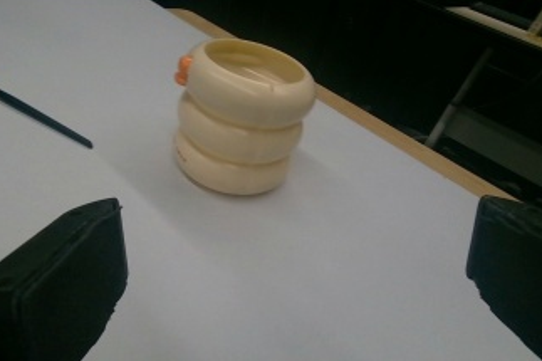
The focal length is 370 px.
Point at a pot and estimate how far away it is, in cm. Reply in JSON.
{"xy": [244, 116], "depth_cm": 25.1}
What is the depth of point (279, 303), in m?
0.234
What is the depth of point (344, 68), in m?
1.868
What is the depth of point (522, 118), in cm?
157.0
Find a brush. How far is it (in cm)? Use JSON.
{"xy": [27, 109], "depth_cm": 31.0}
